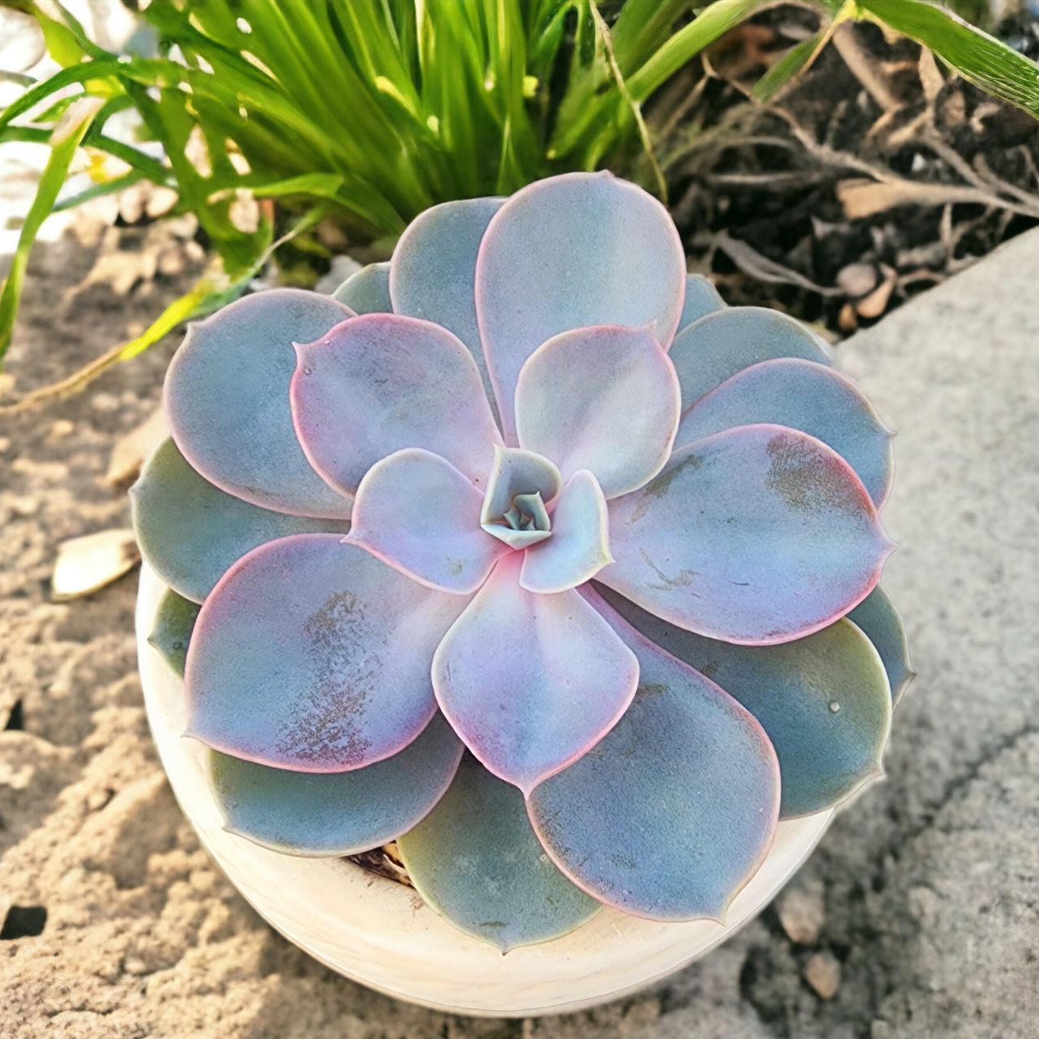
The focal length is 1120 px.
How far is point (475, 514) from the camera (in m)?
0.20
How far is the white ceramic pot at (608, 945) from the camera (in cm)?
22.6
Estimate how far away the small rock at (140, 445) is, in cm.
37.4
